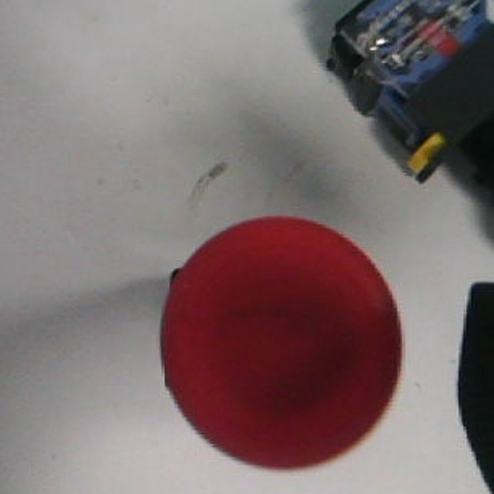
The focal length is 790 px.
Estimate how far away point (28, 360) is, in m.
0.196
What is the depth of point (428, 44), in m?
0.182
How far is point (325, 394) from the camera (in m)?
0.126
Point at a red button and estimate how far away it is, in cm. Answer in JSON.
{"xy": [280, 333], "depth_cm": 12.9}
